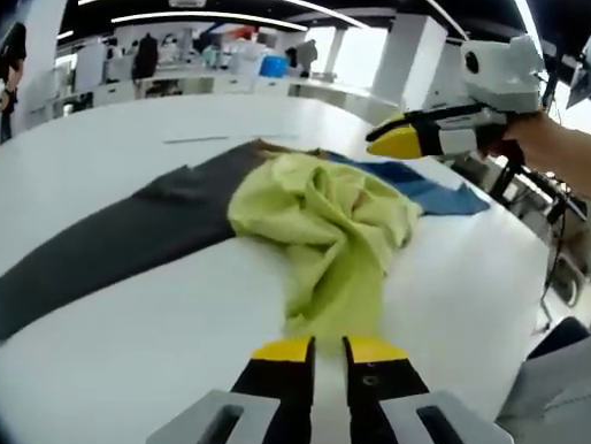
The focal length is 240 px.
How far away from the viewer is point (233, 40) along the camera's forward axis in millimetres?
4427

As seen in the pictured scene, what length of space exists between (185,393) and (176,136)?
447 mm

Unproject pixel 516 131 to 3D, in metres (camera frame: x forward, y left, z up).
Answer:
(0.136, -0.189, 0.084)

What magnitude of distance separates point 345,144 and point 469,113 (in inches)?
15.00

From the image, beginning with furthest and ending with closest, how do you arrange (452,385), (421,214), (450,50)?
(450,50), (421,214), (452,385)

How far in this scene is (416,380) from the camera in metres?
0.07

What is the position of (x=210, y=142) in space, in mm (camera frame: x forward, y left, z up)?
(419, 160, 148)

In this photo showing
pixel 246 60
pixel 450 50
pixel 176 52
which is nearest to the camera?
pixel 246 60

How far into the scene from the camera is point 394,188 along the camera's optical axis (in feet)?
1.25

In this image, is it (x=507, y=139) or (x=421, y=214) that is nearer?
(x=507, y=139)

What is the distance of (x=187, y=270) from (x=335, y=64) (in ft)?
20.36

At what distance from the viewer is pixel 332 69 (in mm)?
4979

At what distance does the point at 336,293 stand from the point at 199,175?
0.759 ft

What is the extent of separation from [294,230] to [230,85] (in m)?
2.28

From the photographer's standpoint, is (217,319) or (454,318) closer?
(217,319)

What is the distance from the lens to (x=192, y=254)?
20.2cm

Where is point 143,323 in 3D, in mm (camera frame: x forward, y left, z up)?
(139, 112, -70)

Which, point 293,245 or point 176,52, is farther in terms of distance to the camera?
point 176,52

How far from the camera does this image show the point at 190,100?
0.73 metres

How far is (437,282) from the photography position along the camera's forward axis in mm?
218

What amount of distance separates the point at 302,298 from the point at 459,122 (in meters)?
0.19

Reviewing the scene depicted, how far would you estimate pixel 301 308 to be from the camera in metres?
0.17

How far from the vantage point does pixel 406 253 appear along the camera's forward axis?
0.25 metres
